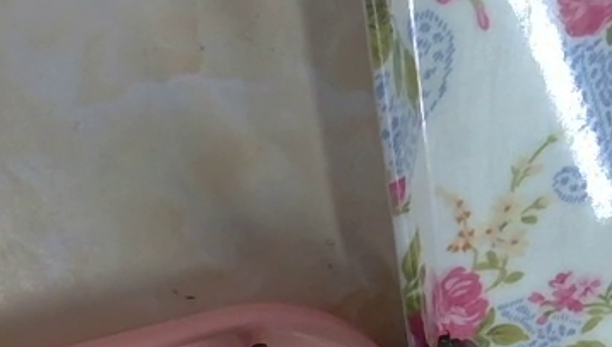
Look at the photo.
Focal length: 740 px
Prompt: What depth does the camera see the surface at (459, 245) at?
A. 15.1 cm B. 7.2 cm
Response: A

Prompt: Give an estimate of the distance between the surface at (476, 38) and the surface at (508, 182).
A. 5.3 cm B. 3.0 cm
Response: B

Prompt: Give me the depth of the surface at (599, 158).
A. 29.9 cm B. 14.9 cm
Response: B

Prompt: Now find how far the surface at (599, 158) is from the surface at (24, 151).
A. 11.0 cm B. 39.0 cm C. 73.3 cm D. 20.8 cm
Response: A

